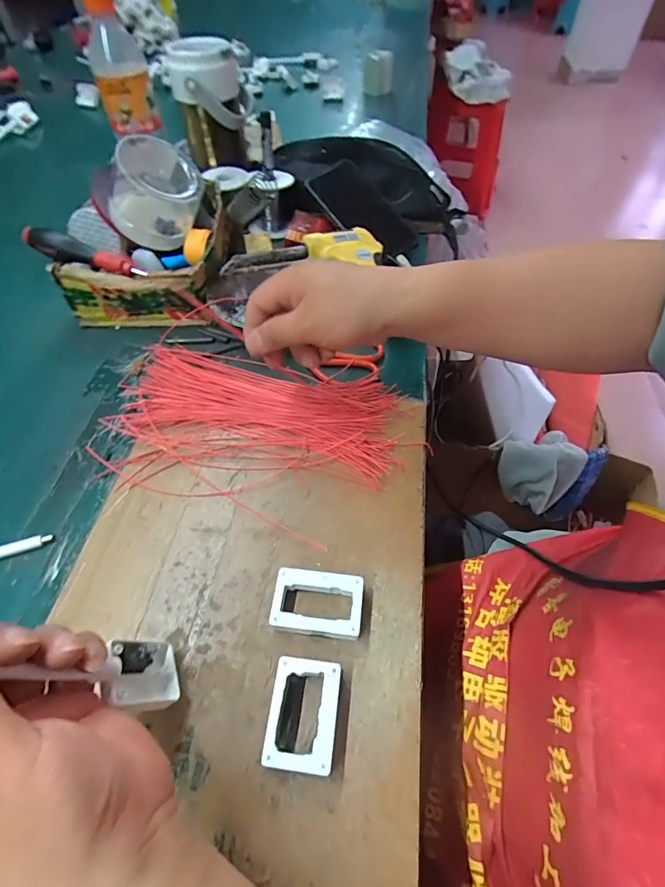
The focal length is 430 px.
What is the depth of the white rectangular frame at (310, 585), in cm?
29.8
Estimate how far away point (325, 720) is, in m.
0.253
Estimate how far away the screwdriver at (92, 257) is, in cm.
45.4
